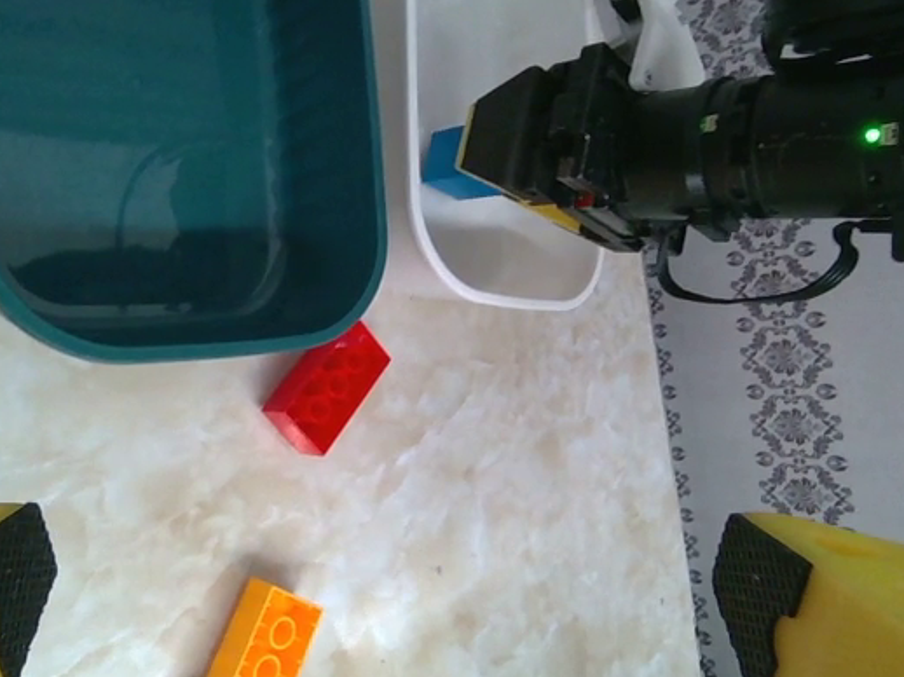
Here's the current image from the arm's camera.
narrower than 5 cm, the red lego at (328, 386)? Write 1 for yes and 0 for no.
1
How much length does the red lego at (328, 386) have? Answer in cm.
6.6 cm
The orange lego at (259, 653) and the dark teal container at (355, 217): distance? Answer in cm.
19.2 cm
